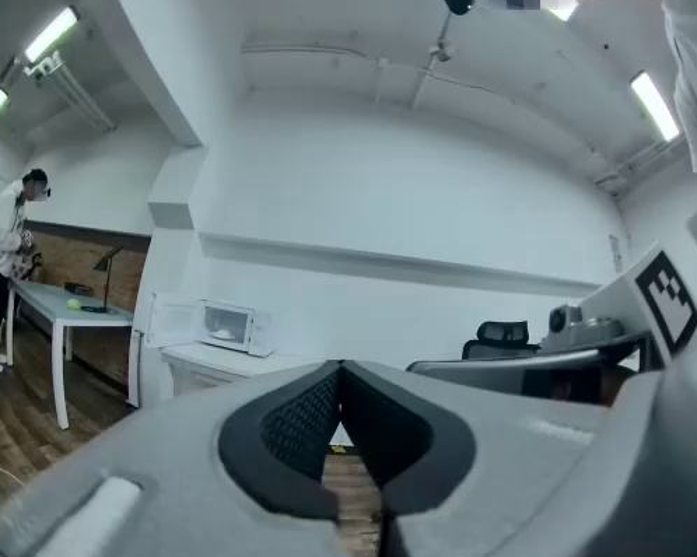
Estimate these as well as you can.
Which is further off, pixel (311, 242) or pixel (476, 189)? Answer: pixel (476, 189)
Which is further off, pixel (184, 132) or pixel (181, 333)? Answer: pixel (184, 132)
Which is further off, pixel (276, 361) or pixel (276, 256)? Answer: pixel (276, 256)
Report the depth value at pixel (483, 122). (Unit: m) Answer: 1.77
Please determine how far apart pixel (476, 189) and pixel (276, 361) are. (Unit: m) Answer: 2.03
